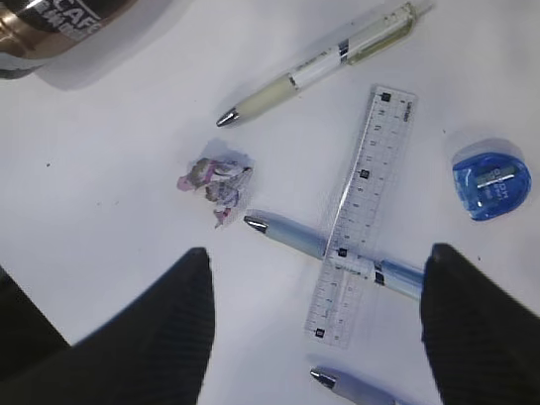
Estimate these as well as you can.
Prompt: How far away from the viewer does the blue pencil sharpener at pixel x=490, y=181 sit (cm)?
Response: About 28.5 cm from the camera.

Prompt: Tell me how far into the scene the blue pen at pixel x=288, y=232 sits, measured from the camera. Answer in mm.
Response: It's 302 mm away.

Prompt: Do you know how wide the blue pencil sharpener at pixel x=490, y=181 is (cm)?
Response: I'd estimate 4.2 cm.

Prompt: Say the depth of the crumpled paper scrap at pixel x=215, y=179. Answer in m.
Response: It's 0.288 m away.

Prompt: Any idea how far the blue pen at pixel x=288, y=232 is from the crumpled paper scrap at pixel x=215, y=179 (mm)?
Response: Roughly 56 mm in a straight line.

